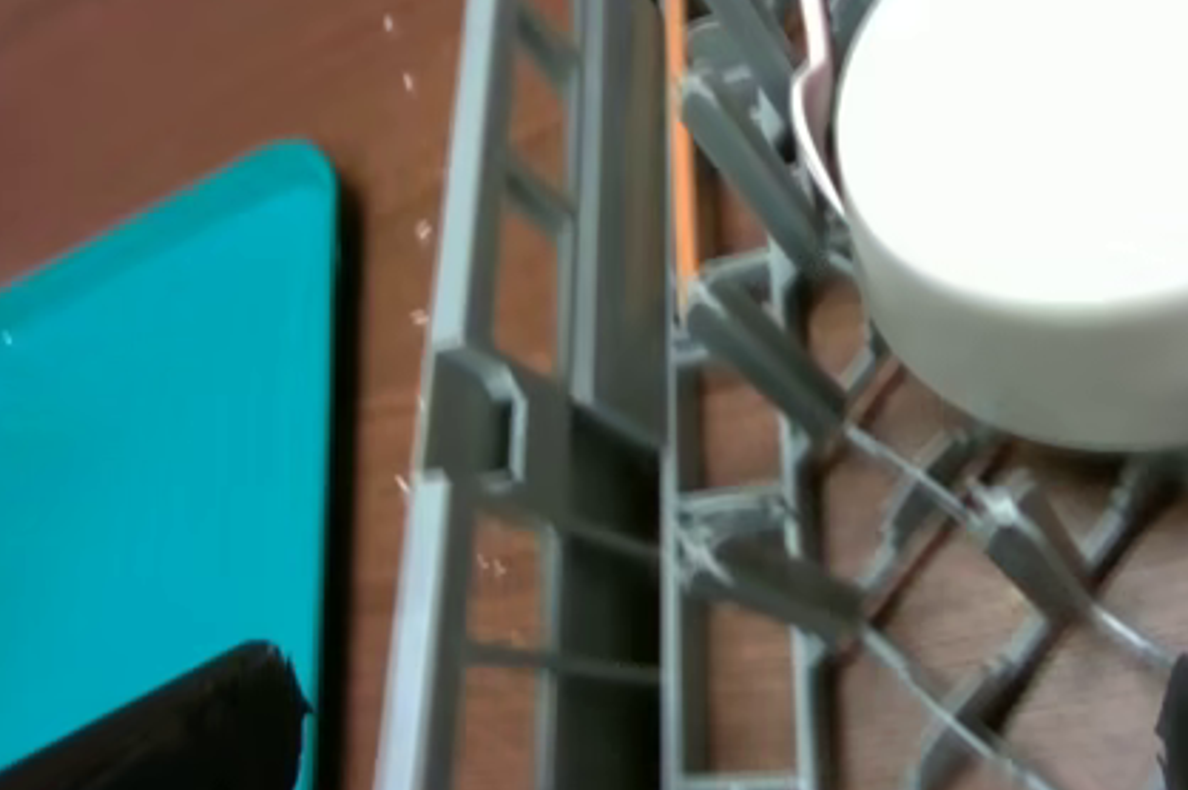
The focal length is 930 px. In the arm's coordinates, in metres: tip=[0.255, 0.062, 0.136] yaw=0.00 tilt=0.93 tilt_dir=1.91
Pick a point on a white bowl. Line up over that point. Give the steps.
White bowl: at (1138, 134)
Where the gripper would land: (971, 742)
Error right in the picture ~ 0.052 m
Error up in the picture ~ 0.090 m
Picture right, in the arm's axes = (cos(yaw), sin(yaw)) = (cos(0.00), sin(0.00)) = (1.000, 0.000)
Picture up, in the arm's axes = (-sin(yaw), cos(yaw)) = (0.000, 1.000)
Move = error right * picture right + error up * picture up = 0.052 * (1.000, 0.000) + 0.090 * (0.000, 1.000) = (0.052, 0.090) m
Goal = tip + move = (0.255, 0.062) + (0.052, 0.090) = (0.307, 0.152) m
Length of the move = sqrt(0.052**2 + 0.090**2) = 0.104 m
Lined up before the move (within 0.02 m)? 0.104 >= 0.02, so no
